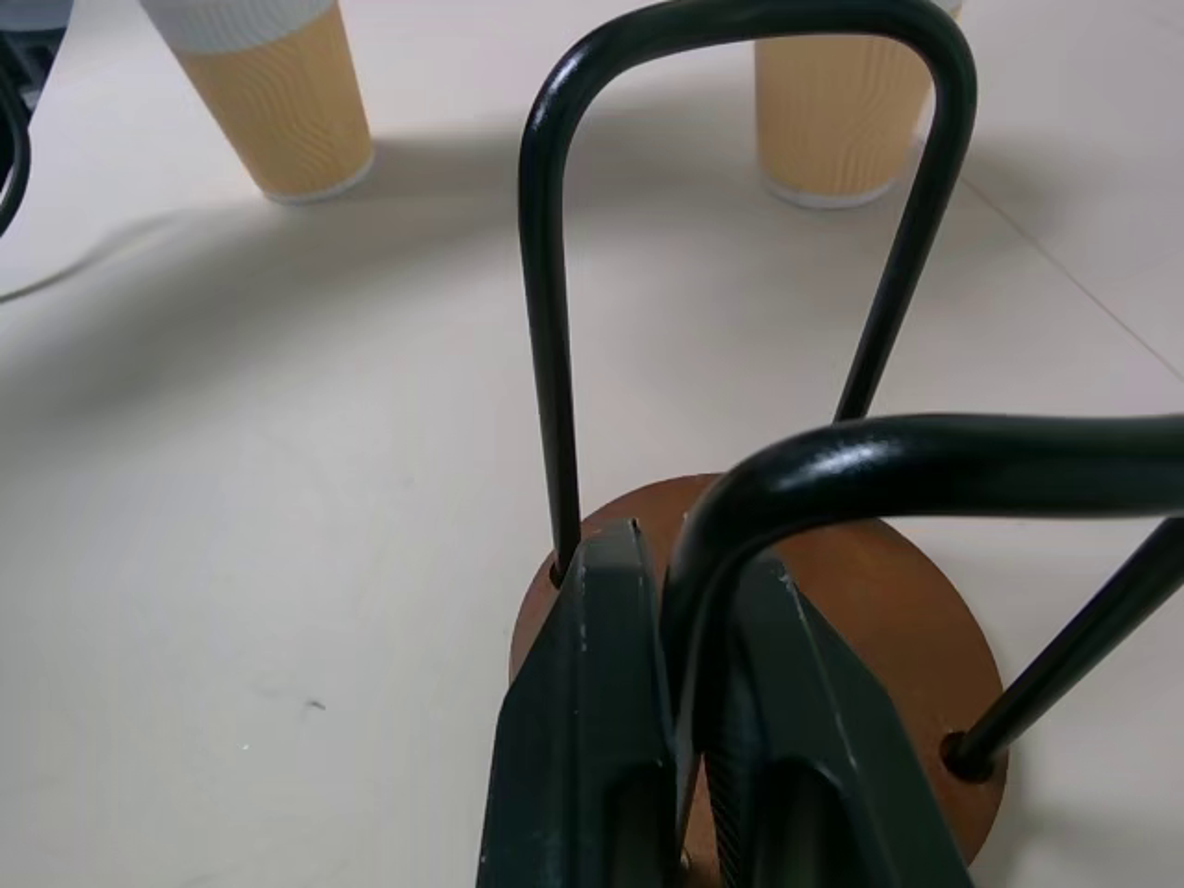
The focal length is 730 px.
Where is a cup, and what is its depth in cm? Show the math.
Location: (269, 65)
Edges: (213, 114), (343, 31)
Apparent size = sqrt((343 - 213)^2 + (114 - 31)^2) = 154 px
True size ≈ 5.9 cm
Distance = focal length * true size / apparent size = 730 * 5.9 / 154 = 28.0 cm
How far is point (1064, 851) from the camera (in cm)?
14.0
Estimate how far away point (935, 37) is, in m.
0.08
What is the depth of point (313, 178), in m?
0.30
